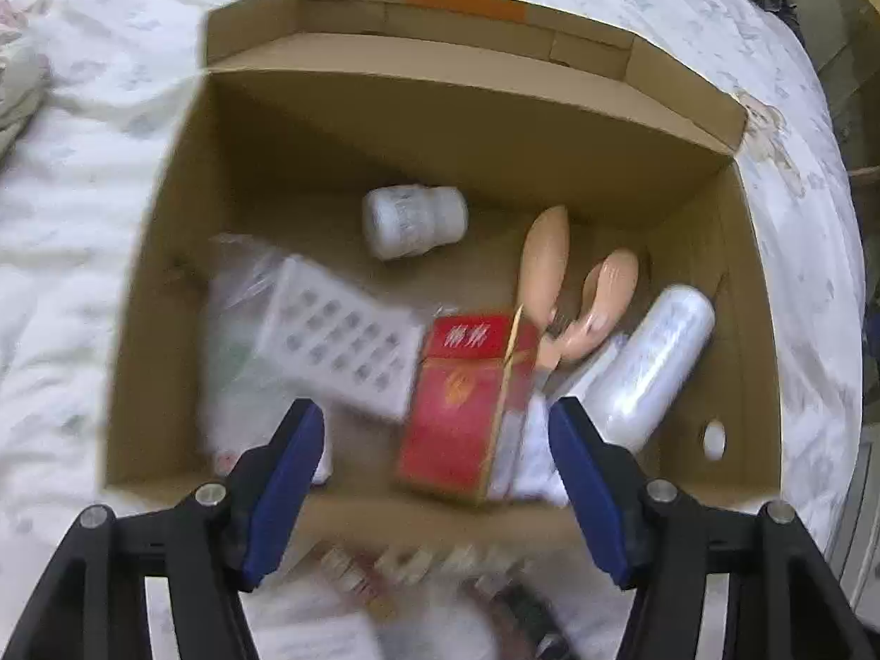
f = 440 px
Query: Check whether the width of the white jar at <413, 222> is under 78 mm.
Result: yes
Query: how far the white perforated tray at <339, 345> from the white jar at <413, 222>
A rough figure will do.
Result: roughly 75 mm
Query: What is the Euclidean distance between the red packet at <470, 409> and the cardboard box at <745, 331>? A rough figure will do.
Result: Around 146 mm.
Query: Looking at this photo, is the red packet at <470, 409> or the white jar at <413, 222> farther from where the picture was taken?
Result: That would be the white jar.
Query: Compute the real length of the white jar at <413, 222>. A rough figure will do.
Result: 57 mm or so.
